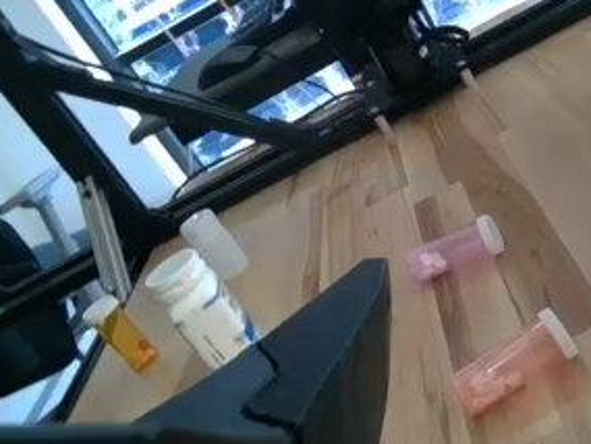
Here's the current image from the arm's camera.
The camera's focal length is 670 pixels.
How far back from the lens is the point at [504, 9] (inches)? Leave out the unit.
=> 31
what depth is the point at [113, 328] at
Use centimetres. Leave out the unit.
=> 57
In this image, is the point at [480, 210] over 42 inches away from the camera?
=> No
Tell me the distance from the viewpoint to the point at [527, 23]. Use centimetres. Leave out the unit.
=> 71
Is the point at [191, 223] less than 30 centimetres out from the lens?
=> No
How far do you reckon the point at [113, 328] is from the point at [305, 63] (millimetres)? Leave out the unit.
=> 608
